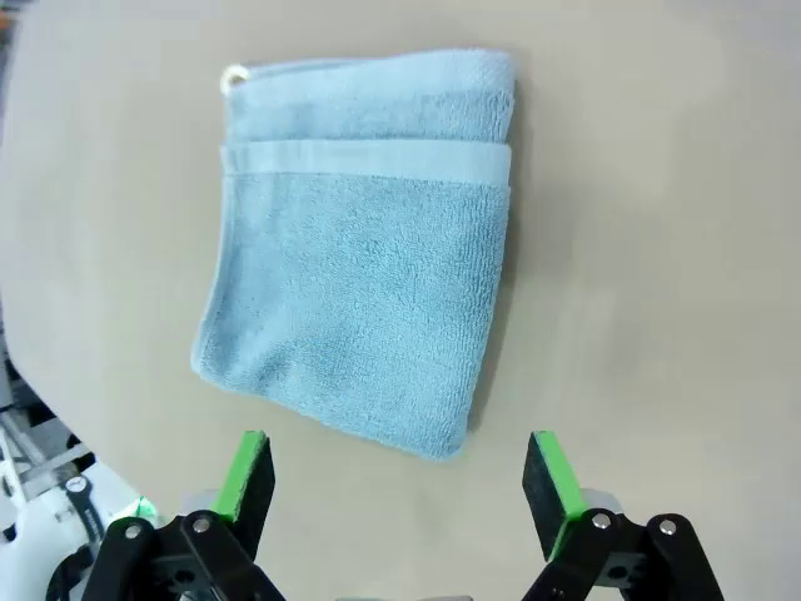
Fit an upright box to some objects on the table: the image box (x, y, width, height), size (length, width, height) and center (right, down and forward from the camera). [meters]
- light blue towel: [191, 50, 322, 408], [0.205, 0.181, 0.024], [-0.037, -0.031, 0.242] m

